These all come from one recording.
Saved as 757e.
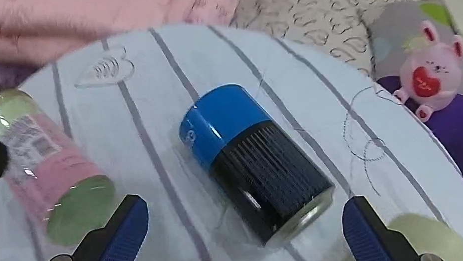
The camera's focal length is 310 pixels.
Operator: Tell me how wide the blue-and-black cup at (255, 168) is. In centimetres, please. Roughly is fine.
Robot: 6 centimeters.
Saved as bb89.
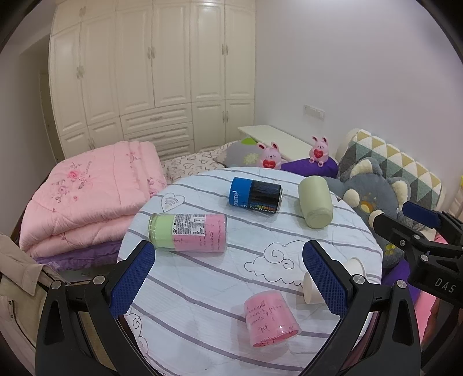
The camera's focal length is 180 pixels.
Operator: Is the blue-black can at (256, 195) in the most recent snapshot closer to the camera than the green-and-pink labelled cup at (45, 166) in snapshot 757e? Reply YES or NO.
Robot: NO.
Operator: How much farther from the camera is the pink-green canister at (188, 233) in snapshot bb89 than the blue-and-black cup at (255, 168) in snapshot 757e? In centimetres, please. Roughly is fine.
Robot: 8 centimeters.
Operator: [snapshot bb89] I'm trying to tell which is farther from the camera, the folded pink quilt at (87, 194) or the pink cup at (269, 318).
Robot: The folded pink quilt.
